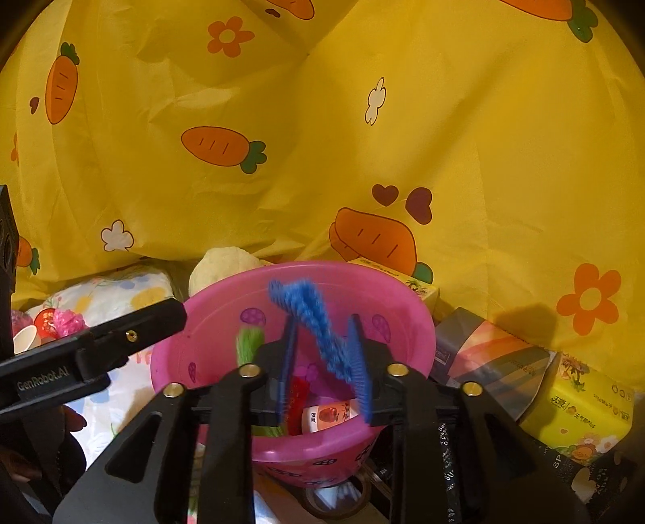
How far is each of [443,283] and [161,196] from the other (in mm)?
490

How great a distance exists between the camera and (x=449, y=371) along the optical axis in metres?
0.242

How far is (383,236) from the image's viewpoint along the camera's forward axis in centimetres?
37.2

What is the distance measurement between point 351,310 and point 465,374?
0.157 metres

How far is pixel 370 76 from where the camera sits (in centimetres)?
27.4

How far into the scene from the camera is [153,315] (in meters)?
0.097

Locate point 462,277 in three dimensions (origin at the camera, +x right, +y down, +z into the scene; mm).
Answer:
(184, 18, 285)

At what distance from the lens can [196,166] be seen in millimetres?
411

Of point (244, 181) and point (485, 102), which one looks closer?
point (485, 102)

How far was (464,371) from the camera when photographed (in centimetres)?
22.4

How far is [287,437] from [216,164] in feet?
1.519

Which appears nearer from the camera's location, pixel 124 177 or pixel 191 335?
pixel 191 335

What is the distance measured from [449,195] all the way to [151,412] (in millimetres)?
325

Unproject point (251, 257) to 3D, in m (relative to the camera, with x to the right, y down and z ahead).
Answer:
(-0.119, -0.012, 0.422)

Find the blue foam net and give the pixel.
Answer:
(315, 323)

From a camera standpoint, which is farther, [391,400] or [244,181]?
[244,181]

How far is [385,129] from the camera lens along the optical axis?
0.273 m

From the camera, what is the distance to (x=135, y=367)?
0.221 metres
